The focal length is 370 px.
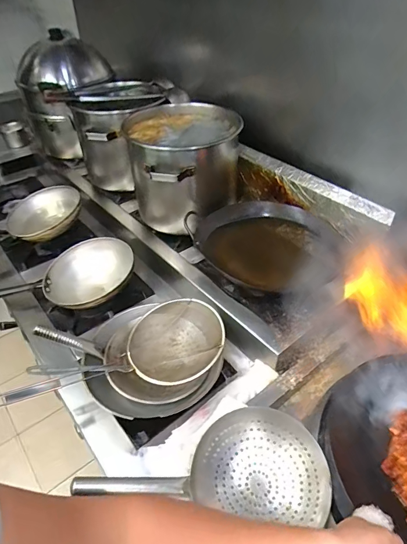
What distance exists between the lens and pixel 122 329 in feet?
3.025

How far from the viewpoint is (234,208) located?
42.65 inches

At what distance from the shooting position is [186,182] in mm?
1063

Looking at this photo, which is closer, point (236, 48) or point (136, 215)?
point (236, 48)

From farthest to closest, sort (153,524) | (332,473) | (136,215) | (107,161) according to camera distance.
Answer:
(107,161) → (136,215) → (332,473) → (153,524)

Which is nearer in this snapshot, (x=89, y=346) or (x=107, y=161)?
(x=89, y=346)

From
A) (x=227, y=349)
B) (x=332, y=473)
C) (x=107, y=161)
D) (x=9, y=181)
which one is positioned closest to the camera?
(x=332, y=473)

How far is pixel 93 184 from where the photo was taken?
1439 mm

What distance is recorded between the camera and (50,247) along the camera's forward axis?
1.309 m

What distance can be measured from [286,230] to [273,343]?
0.432m

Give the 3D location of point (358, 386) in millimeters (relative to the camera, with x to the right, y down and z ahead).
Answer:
(285, 210, 673)

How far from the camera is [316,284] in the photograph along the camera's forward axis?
0.944m

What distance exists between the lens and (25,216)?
1283 millimetres

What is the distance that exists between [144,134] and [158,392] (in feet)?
2.404

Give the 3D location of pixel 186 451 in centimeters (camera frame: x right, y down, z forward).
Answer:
(-3.3, 34.6, 70.6)

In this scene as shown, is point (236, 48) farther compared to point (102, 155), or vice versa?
point (102, 155)

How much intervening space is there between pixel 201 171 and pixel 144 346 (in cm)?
49.3

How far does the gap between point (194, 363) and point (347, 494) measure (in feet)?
1.283

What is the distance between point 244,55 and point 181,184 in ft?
1.526

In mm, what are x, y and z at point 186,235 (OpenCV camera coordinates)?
(-52, -111, 1102)

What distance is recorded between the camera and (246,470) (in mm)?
720

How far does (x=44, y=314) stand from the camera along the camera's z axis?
1071mm

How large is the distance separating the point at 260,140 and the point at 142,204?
524 millimetres
